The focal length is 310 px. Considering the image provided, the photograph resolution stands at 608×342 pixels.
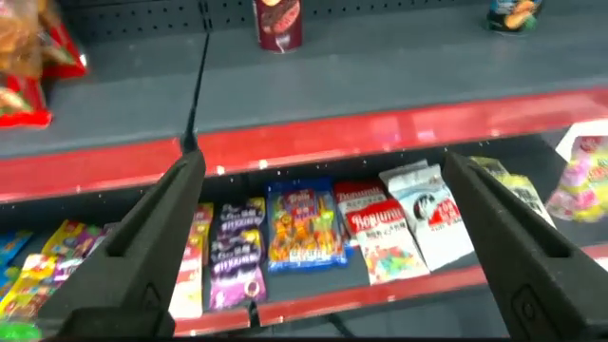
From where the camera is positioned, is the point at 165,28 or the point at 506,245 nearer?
the point at 506,245

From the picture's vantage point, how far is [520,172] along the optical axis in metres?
0.76

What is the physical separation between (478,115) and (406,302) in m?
0.75

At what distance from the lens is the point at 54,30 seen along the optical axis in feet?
1.32

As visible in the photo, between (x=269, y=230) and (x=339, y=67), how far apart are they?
378 millimetres

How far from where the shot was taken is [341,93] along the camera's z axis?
0.34 m

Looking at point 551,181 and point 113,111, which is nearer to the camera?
point 113,111

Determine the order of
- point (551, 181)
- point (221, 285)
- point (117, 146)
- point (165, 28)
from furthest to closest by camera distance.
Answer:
1. point (551, 181)
2. point (221, 285)
3. point (165, 28)
4. point (117, 146)

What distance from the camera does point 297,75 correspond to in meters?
0.38

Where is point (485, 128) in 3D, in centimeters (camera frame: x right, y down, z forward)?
(19.5, -5.4, 32.7)

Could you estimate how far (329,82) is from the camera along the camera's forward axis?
1.181 ft

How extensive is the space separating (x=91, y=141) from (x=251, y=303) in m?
0.40

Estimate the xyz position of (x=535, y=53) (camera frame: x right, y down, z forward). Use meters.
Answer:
(0.290, -0.156, 0.381)

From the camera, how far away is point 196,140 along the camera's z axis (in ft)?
0.99

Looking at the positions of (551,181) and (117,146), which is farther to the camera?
(551,181)

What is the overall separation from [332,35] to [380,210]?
0.36m

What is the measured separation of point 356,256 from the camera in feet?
2.06

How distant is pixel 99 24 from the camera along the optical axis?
0.48 metres

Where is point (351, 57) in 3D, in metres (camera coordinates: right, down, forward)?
(0.065, -0.160, 0.406)

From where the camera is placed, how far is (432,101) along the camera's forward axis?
31.6 centimetres

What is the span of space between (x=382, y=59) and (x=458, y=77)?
0.10 metres

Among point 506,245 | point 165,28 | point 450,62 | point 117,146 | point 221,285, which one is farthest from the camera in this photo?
point 221,285
